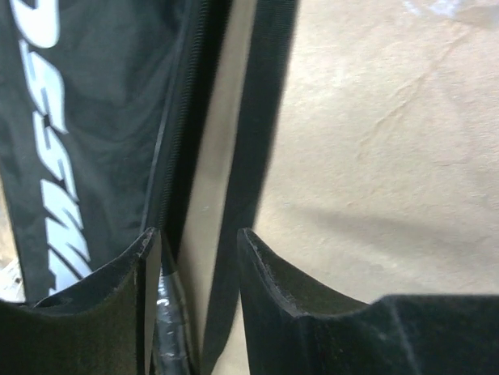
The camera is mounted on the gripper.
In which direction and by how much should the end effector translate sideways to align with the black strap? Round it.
1 inch right.
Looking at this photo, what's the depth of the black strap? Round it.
8 inches.
